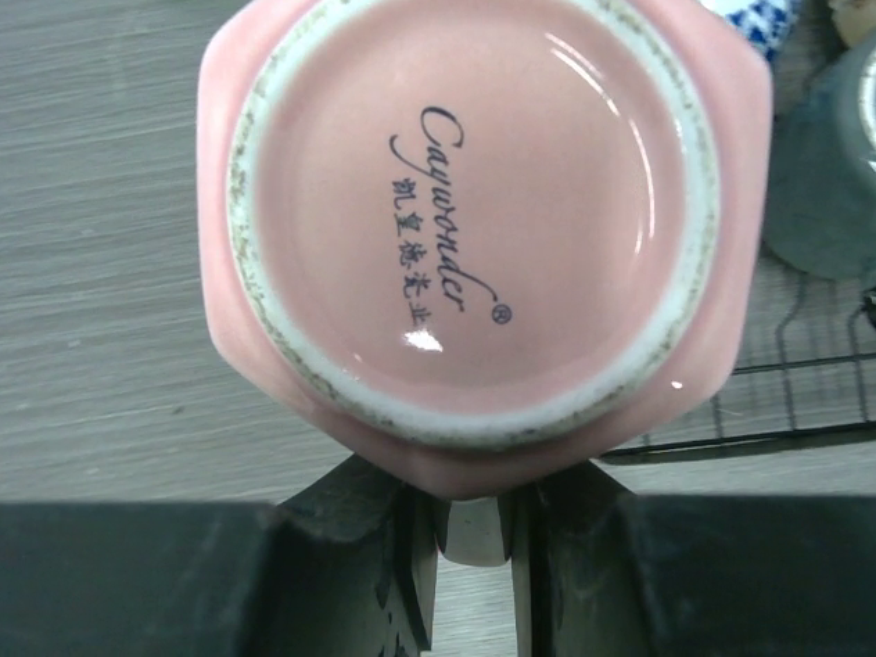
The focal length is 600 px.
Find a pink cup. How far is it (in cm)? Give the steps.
Position in the image: (483, 154)
Edges: (201, 245), (757, 245)
Apparent size = 757 - 201 = 556 px
Actual size: about 7.0 cm
Depth = focal length * actual size / apparent size = 600 * 7.0 / 556 = 7.6 cm
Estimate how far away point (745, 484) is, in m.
0.307
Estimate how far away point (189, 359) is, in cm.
32.2
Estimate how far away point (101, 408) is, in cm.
32.0
